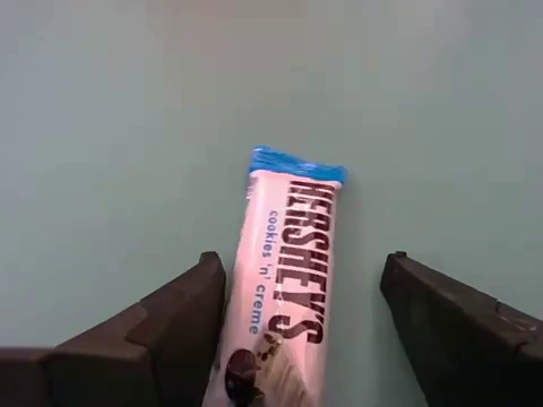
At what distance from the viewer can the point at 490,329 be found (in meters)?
0.062

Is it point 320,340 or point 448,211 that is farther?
point 448,211

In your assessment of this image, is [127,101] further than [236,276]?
Yes

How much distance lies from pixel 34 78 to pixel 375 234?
0.145 m

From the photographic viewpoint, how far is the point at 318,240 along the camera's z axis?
0.099 metres

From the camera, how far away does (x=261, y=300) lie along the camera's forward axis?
0.090 metres

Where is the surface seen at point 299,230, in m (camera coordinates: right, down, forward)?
(0.008, 0.007, 0.100)

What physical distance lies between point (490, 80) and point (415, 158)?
5.7cm

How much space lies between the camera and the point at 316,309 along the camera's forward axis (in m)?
0.090

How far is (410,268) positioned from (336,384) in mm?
34

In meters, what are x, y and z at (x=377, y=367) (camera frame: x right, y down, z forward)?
(0.027, 0.042, 0.092)

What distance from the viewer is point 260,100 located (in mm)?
141

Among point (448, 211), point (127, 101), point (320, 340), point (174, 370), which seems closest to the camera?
point (174, 370)

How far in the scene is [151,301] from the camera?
7.5 centimetres

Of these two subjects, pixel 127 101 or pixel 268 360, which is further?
pixel 127 101

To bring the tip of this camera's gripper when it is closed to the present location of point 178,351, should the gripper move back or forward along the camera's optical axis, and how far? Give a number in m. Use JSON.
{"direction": "back", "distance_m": 0.041}

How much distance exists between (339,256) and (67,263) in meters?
0.078

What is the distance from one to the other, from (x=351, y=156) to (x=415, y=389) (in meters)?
0.072

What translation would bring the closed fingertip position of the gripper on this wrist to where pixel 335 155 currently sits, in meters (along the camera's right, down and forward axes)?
(0.011, -0.037, 0.016)

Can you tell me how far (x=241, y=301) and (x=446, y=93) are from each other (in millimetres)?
115

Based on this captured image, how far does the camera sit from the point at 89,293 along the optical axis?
0.101m

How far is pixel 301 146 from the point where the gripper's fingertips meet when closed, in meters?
0.044

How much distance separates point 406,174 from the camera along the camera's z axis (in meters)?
0.121

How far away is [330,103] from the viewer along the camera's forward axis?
14.0cm

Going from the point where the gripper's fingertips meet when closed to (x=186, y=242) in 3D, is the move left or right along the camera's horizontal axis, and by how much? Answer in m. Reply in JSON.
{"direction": "left", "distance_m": 0.036}

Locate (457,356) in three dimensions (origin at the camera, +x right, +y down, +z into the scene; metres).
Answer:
(0.037, 0.030, 0.071)

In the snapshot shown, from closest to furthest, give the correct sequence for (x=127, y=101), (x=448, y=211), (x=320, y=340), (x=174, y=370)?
(x=174, y=370), (x=320, y=340), (x=448, y=211), (x=127, y=101)
